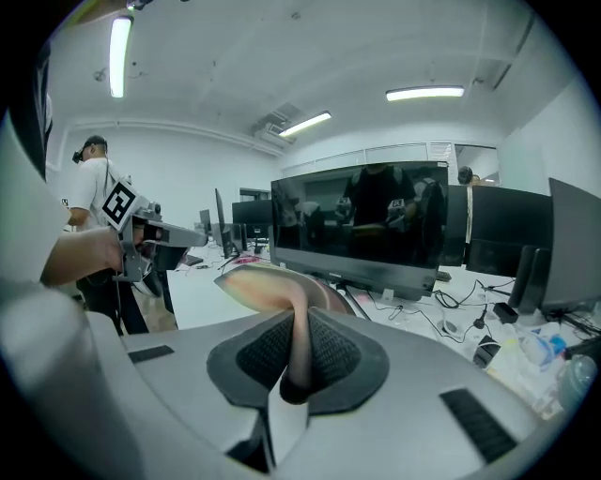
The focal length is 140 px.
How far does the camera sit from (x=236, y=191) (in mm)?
3159

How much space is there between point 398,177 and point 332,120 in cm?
359.2

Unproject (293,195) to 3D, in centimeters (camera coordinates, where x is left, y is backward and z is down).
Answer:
(3.7, -53.3, -16.8)

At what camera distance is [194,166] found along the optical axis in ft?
7.501

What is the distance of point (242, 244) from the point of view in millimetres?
1150

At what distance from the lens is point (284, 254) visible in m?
0.625

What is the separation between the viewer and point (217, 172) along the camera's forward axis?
270.7 centimetres

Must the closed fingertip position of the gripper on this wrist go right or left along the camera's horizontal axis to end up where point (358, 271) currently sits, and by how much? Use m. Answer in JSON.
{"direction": "right", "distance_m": 0.185}

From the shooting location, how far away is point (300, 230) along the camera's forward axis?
545 mm

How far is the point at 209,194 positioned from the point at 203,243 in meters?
3.186

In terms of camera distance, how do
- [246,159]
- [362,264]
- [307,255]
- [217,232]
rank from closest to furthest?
[362,264] → [307,255] → [217,232] → [246,159]

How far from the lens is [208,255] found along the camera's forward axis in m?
1.107

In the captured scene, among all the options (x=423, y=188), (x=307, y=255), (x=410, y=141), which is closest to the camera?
(x=423, y=188)

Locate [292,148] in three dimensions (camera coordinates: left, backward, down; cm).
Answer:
(29.9, -359.1, -254.7)

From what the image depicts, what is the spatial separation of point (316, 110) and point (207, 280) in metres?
4.129

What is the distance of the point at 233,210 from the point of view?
135.9cm

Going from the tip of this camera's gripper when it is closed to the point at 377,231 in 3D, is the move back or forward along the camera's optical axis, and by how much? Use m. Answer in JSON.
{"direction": "forward", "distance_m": 0.271}

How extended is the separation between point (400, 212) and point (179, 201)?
3.273m

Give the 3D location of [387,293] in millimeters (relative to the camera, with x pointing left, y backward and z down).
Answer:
(-319, -471, 210)

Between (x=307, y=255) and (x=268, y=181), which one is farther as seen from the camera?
(x=268, y=181)

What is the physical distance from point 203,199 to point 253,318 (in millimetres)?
3323

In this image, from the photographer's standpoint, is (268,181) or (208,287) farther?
(268,181)

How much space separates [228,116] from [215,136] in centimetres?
70.1

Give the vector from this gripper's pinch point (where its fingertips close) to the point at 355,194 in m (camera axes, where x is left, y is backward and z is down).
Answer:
(-0.162, -0.288, -0.184)

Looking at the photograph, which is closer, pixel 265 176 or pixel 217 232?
pixel 217 232

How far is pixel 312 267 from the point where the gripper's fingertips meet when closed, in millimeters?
443

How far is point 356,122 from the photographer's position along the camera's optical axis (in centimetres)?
243.0
